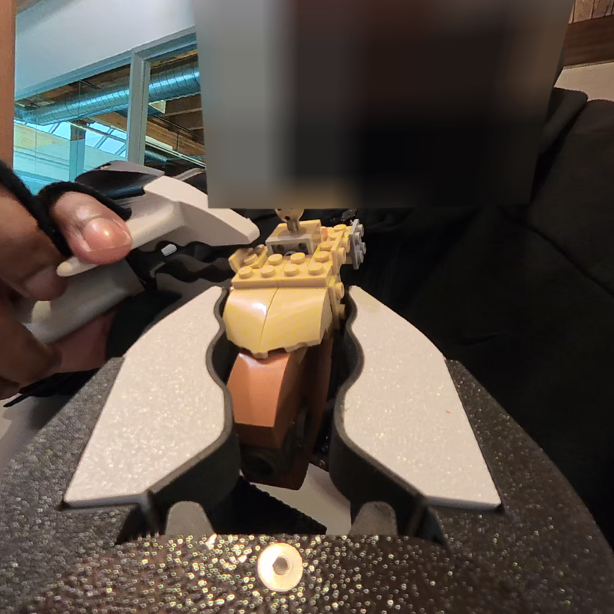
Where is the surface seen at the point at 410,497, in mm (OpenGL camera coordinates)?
(18, -33, -62)

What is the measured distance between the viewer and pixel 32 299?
0.438ft

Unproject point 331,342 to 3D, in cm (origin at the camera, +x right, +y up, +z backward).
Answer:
(0.8, -1.2, -12.3)

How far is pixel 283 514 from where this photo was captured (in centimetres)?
21.0

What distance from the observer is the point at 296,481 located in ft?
0.36

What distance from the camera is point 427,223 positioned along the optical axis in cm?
29.9

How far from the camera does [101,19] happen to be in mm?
3013

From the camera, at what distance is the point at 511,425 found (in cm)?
7.7

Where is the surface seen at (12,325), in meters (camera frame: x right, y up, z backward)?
(-0.117, -0.007, -0.136)

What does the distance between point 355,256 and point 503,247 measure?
19.1 cm

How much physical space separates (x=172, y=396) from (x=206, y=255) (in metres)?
0.11

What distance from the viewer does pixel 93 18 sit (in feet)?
10.06

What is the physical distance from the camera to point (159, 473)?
0.06 meters

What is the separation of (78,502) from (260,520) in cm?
17.6

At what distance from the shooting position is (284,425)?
3.91 inches

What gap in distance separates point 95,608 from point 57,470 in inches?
1.10
